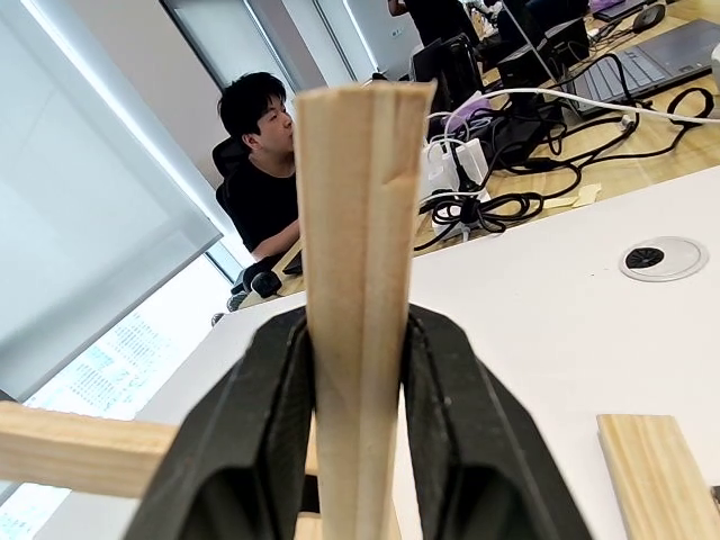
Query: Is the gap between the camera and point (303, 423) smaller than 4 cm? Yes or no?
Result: no
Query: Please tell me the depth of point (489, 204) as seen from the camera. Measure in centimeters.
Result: 46.5 cm
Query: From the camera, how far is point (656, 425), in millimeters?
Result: 179 mm
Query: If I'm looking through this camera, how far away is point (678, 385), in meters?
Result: 0.206 m
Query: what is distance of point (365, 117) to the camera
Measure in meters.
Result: 0.063 m
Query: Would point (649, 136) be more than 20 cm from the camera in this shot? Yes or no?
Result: yes
